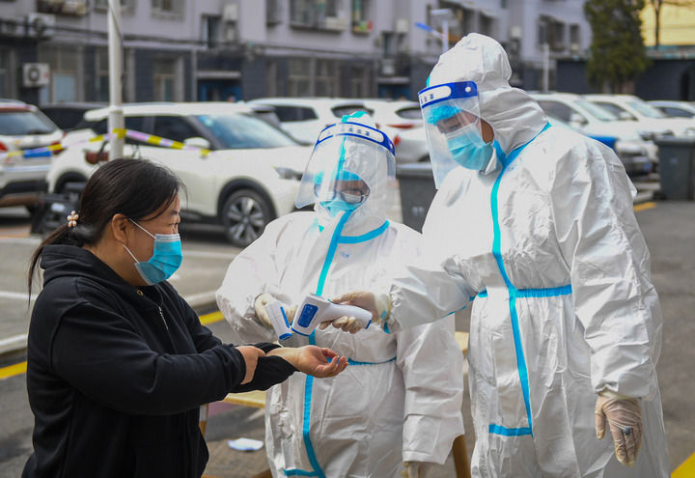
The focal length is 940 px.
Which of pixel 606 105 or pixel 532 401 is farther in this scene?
pixel 606 105

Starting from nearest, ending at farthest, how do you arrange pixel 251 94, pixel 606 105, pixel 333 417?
pixel 333 417 → pixel 606 105 → pixel 251 94

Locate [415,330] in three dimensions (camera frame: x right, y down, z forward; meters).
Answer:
(0.24, 0.32, 3.32)

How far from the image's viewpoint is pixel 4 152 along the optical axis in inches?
511

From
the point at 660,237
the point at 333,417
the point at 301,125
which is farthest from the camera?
the point at 301,125

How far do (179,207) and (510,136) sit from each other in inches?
42.9

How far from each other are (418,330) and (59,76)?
2571cm

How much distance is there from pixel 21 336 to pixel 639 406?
533 centimetres

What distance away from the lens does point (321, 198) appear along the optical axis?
3.46 m

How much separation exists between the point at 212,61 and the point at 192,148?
21.9 metres

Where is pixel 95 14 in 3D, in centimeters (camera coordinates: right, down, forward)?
(-742, -658, 2772)

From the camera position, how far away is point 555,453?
288 centimetres

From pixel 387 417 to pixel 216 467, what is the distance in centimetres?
173

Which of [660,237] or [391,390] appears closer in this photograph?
[391,390]

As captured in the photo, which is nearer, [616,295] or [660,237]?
[616,295]

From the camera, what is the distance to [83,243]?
7.98ft

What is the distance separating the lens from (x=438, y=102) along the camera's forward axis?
306cm

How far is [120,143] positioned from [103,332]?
7.13 m

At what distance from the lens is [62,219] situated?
1080 centimetres

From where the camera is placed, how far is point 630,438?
2604 mm

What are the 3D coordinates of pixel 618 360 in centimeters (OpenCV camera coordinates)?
(74, 33, 257)

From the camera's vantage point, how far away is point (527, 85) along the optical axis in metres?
52.6

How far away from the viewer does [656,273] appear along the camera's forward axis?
9594 mm
